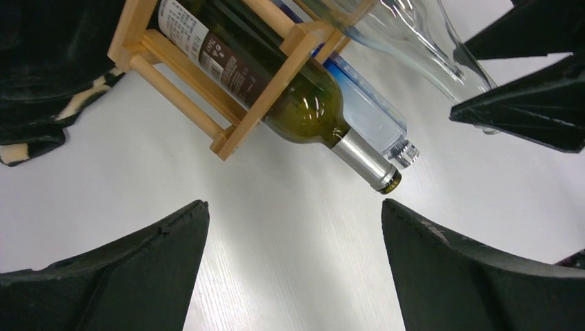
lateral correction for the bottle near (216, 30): left
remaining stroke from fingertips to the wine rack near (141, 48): 154 mm
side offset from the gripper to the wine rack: left by 128 mm
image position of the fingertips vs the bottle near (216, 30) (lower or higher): lower
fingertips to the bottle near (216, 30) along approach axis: 157 mm
